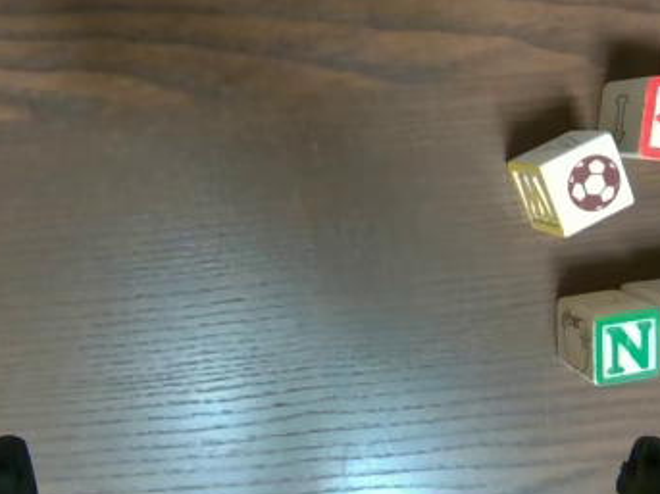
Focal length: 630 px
### which is nearer, pixel [653, 385] or pixel [260, 112]
Use a full sentence.
Between pixel [653, 385] and pixel [260, 112], the lens is nearest to pixel [260, 112].

### Compute the depth of pixel [70, 81] in camera coordinates. Use a full sentence.
The camera is separated from pixel [70, 81] by 23.1cm.

### Depth to pixel [318, 12], please. Use a full sentence.
The camera is separated from pixel [318, 12] by 23.9cm.

### How much distance lies between pixel [318, 12] and pixel [245, 256], point to point? Use a full sentence.
distance from pixel [318, 12] to pixel [245, 256] is roughly 9.9cm

### Tell me how far into the scene pixel [143, 237] sits, measured from the camera. Use a full sentence.
The depth at pixel [143, 237] is 24.4cm.

